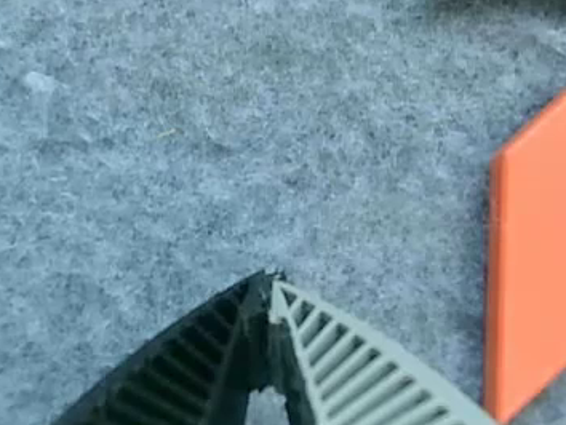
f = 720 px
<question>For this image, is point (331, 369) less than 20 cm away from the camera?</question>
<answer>Yes.</answer>
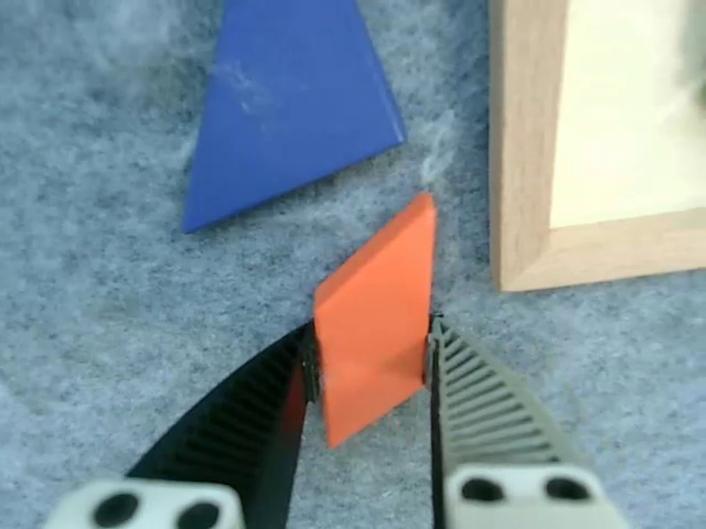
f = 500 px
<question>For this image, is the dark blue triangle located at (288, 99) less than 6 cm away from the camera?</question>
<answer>No.</answer>
